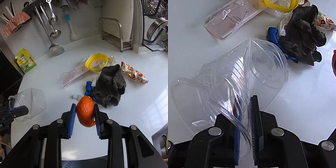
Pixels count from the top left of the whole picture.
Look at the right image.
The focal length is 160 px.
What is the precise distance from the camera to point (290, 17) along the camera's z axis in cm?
28.7

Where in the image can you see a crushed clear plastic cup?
[234,75]

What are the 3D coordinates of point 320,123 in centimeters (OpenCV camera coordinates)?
(12.0, 7.2, 26.3)

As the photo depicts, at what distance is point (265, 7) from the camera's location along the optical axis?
0.926 ft

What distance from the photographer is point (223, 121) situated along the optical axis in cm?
9.3

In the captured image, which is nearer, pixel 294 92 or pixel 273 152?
pixel 273 152

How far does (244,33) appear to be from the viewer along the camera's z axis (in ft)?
0.94

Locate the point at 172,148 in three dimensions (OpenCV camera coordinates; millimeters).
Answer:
(-38, 33, 67)

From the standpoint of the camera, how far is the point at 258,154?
0.07 meters

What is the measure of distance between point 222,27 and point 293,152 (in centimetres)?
24.1

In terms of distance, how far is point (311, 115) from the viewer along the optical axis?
26.3 cm

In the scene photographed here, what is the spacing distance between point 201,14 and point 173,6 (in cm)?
6.2

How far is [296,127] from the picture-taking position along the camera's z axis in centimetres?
24.8

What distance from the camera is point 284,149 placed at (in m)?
0.07

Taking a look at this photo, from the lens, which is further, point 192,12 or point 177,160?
point 192,12

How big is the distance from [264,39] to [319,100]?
0.502 ft

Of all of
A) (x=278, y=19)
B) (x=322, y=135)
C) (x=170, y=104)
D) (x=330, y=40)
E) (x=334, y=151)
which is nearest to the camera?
(x=334, y=151)

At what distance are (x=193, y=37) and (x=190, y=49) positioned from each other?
0.02 m
